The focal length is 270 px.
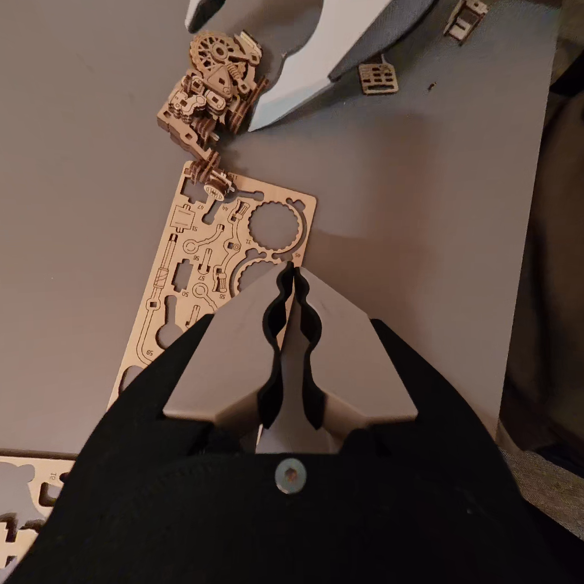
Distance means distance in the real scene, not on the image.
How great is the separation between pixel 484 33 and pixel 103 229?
0.33 meters

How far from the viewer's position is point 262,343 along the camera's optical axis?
0.09 m

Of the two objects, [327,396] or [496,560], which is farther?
[327,396]

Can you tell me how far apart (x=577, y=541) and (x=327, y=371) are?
0.36 metres

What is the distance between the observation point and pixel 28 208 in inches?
6.51

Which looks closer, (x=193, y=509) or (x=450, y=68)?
(x=193, y=509)

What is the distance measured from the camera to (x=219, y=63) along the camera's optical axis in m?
0.17

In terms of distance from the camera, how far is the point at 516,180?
21.0 centimetres

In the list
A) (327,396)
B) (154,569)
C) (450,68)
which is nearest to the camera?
(154,569)

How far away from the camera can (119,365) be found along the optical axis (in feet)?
0.53

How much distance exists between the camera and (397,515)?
45 millimetres

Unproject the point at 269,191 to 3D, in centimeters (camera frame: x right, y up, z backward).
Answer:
(-1.5, 6.8, -18.3)

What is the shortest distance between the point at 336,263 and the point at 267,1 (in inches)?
7.92

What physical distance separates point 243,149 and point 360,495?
199mm

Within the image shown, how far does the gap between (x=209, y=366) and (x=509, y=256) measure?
0.23m

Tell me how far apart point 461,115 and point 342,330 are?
0.743 feet

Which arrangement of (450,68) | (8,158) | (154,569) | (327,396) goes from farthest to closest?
1. (450,68)
2. (8,158)
3. (327,396)
4. (154,569)

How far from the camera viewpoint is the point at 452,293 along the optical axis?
0.636ft

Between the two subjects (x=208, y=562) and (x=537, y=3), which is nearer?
(x=208, y=562)

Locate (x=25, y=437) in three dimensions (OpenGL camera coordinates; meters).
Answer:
(-0.149, -0.082, -0.152)

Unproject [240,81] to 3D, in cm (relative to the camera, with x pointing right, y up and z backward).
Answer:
(-3.2, 13.3, -17.0)

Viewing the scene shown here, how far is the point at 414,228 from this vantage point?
0.642 feet

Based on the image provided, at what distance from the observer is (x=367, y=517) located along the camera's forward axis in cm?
4.4
